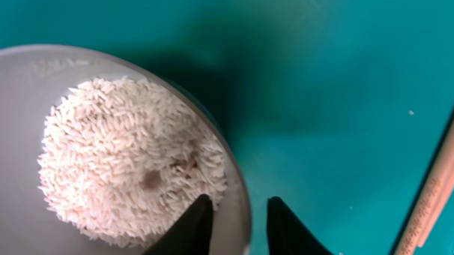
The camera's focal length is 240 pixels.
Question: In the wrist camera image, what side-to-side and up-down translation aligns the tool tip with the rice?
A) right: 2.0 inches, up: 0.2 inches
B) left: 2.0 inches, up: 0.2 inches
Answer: B

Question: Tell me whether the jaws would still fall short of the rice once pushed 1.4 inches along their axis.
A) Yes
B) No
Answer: B

